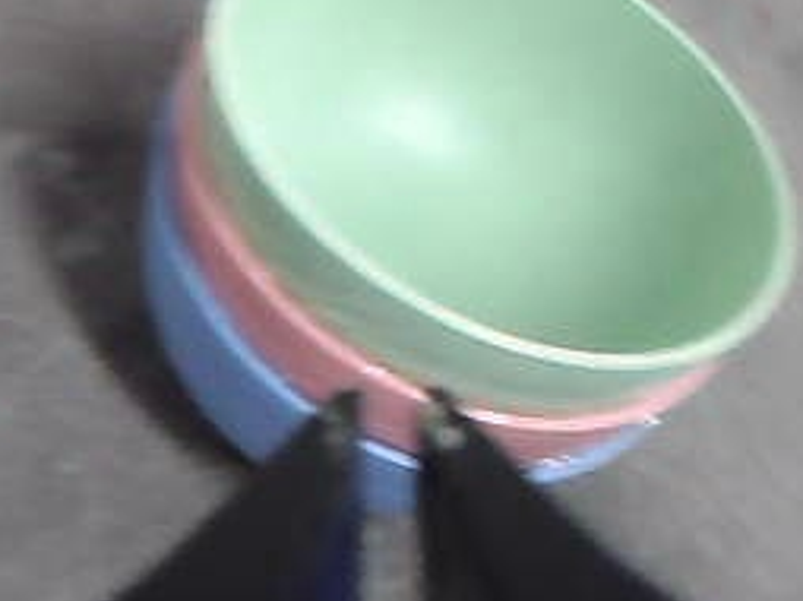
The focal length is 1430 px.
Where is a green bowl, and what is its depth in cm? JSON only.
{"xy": [485, 131], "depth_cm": 42.6}
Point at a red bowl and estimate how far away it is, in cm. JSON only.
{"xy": [276, 317], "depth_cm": 30.6}
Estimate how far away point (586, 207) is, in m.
0.412
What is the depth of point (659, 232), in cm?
39.2
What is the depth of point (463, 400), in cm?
30.5
